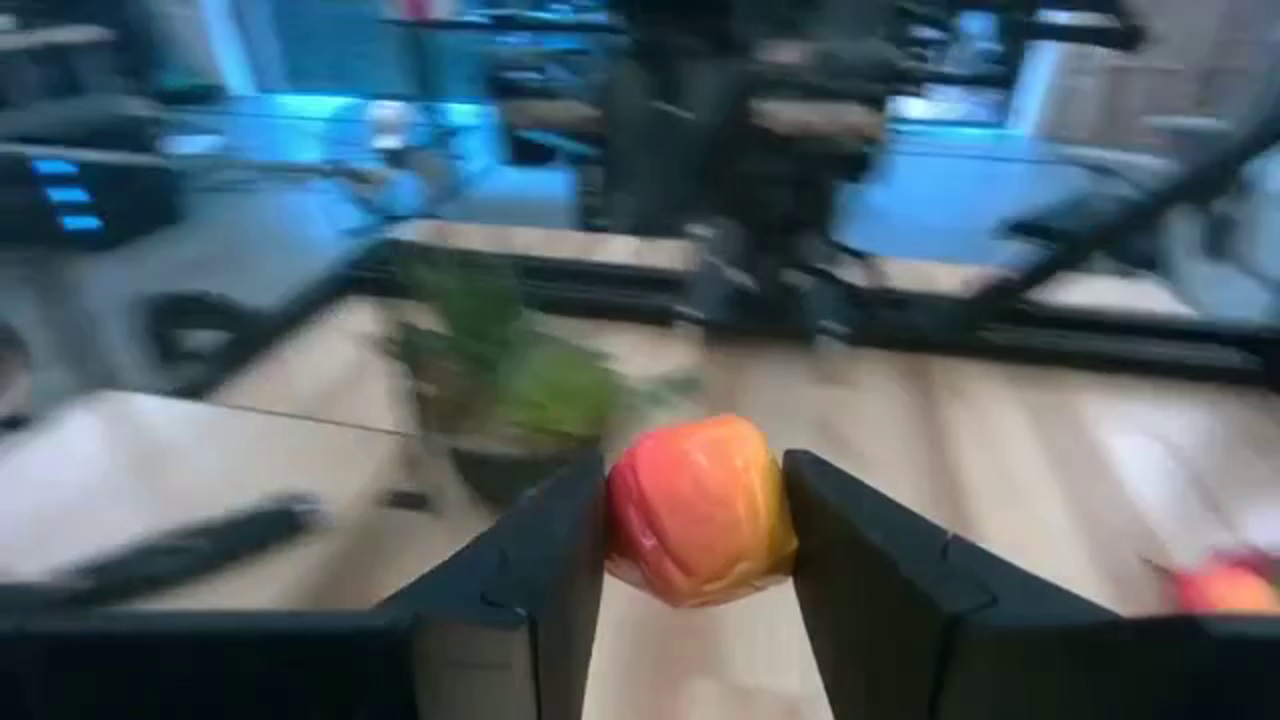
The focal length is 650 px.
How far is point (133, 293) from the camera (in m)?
2.44
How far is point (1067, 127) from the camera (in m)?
3.65
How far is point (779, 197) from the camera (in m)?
0.45
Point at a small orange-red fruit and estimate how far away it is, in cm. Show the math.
Pixel: (697, 507)
Edges: (678, 422), (710, 605)
Size in the image = sqrt((710 - 678)**2 + (605 - 422)**2) = 186 px
Physical size ~ 2.6 cm
Depth = focal length * physical size / size in the image = 650 * 2.6 / 186 = 9.1 cm
